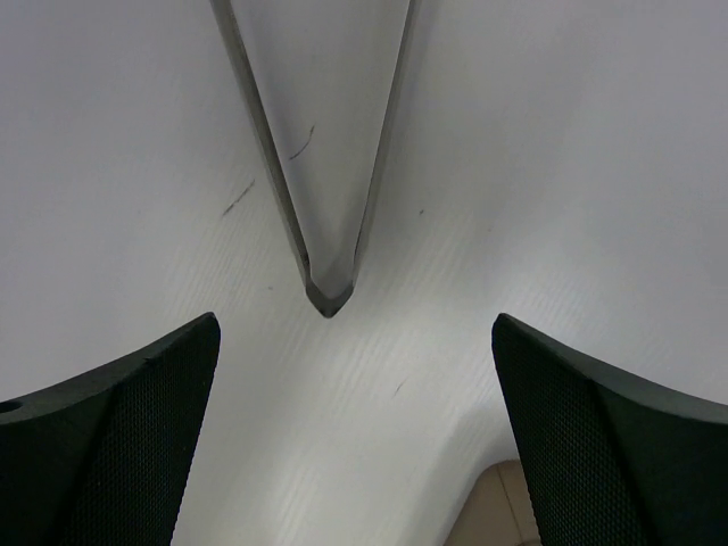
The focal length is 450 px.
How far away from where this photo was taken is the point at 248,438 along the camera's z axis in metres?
0.248

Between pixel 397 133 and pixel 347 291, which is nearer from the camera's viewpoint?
pixel 397 133

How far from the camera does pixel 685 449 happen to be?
63mm

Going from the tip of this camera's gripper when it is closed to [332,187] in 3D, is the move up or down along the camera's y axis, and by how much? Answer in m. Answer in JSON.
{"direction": "up", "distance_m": 0.060}

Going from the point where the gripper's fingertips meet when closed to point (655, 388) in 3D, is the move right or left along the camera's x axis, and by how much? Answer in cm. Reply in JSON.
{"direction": "right", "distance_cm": 6.2}

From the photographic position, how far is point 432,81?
19.6 cm

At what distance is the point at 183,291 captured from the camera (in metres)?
0.227

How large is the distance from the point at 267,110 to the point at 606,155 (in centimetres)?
15.5

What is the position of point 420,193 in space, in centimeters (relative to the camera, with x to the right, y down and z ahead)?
(2.6, -3.8, 20.9)

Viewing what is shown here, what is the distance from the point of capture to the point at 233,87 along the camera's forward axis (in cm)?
20.1

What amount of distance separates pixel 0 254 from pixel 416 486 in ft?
0.832

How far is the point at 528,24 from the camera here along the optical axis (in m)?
0.188

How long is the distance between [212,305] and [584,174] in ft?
0.624

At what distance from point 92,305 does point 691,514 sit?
0.833 ft

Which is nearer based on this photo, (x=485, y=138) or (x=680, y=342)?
(x=485, y=138)

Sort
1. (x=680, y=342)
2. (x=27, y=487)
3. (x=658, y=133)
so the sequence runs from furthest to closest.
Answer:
(x=680, y=342) > (x=658, y=133) > (x=27, y=487)

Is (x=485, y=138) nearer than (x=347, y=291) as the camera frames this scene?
Yes

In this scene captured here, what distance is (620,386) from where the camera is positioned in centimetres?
8.9

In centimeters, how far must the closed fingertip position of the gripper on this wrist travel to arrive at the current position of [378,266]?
7.4

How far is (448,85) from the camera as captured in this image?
0.644ft

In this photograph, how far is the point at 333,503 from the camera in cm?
25.7

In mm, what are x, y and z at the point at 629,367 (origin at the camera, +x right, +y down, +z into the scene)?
(135, 47, 226)

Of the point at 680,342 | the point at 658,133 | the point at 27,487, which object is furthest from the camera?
the point at 680,342

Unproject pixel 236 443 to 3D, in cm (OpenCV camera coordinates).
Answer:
(-7.2, 9.4, 24.9)

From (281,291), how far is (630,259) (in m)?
0.170

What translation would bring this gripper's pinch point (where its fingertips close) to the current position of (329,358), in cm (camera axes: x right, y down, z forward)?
(-1.5, 2.5, 8.4)

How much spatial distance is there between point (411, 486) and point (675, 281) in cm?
17.4
